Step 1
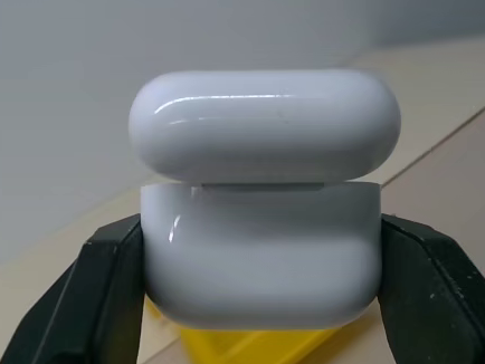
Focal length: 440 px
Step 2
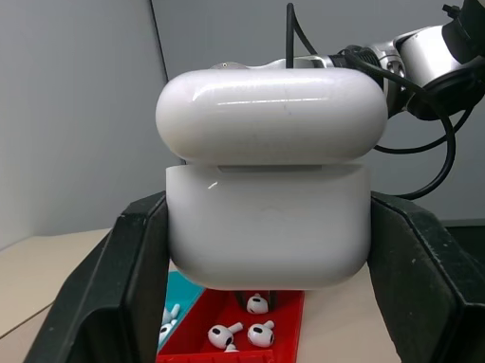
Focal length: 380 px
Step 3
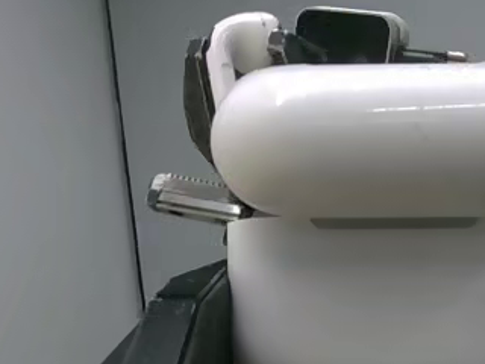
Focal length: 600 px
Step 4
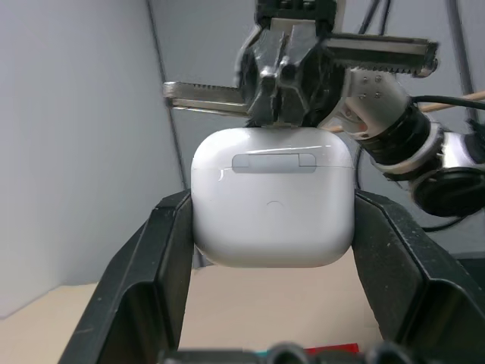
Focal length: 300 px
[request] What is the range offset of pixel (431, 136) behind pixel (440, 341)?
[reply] Around 201 millimeters deeper.
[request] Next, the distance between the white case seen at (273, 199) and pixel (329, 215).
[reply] They're about 17 millimeters apart.
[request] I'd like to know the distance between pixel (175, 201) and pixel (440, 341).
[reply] I get 73 millimeters.
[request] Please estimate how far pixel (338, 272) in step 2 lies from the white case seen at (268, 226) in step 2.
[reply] roughly 19 millimeters
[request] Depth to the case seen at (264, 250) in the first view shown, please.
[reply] It's roughly 85 millimeters from the lens.
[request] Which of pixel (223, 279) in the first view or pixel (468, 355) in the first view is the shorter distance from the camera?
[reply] Pixel (468, 355) in the first view is closest.
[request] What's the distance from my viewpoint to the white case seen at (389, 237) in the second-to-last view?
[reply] The depth is 86 millimeters.
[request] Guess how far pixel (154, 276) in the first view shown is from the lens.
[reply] 86 millimeters.
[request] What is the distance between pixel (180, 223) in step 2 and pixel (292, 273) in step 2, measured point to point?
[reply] That's roughly 29 millimeters.
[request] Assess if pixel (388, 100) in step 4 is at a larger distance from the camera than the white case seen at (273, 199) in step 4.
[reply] yep
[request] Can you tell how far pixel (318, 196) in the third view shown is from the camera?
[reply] I'd say 81 millimeters.
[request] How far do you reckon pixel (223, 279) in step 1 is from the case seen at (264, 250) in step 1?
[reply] They're about 10 millimeters apart.
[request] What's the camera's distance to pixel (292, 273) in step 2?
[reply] 89 millimeters from the camera.
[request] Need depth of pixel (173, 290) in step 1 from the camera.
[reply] Roughly 85 millimeters.
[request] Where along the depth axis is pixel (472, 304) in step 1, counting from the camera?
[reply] Around 65 millimeters.
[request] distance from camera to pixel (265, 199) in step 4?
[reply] 92 millimeters, roughly.
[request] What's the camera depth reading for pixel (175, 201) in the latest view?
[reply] Looks like 90 millimeters.
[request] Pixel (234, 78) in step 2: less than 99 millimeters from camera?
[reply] yep
